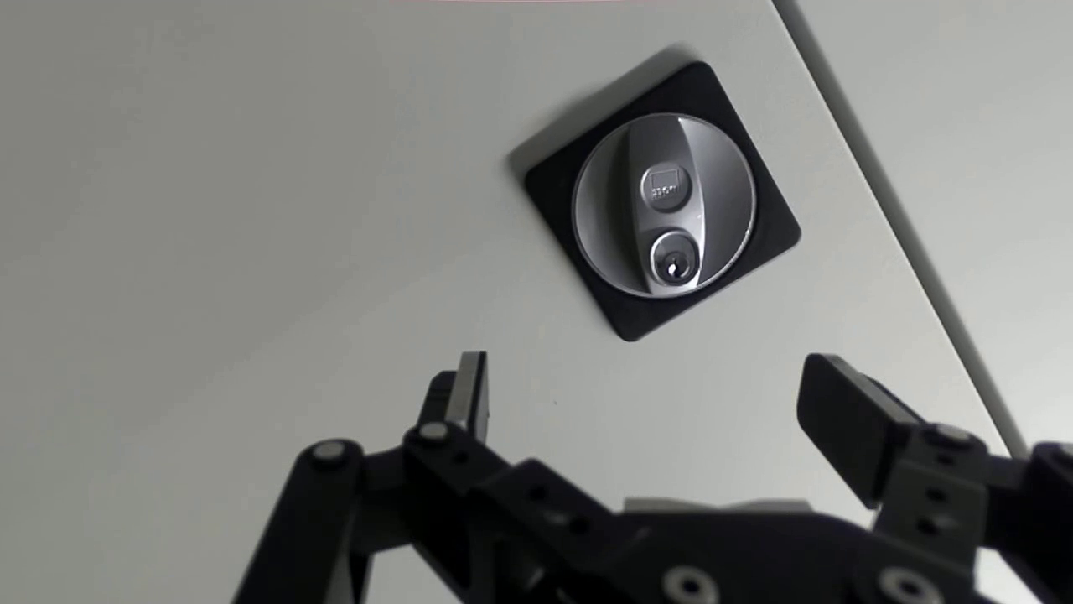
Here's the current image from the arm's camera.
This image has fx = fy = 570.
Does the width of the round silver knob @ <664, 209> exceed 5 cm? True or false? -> True.
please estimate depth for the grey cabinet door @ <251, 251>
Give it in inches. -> The depth is 9.7 in.
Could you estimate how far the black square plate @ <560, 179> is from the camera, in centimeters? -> Its depth is about 23.6 cm.
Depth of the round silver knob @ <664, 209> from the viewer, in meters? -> Around 0.225 m.
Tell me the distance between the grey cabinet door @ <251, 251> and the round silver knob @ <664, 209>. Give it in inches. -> I get 6.8 in.
